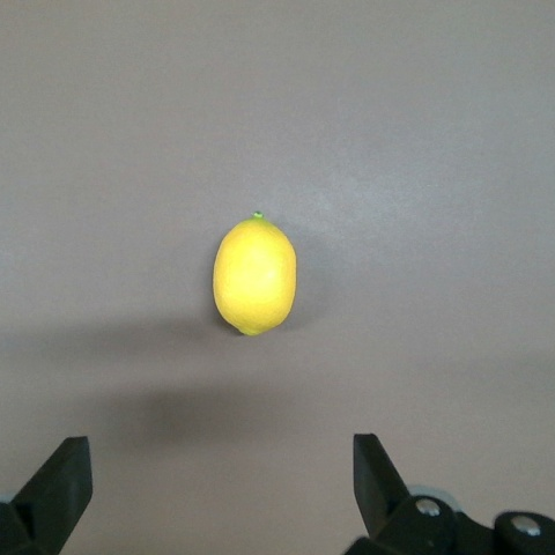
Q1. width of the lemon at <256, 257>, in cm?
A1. approx. 5.9 cm

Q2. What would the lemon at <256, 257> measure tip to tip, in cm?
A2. approx. 9.2 cm

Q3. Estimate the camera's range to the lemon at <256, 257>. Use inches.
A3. approx. 12.4 in

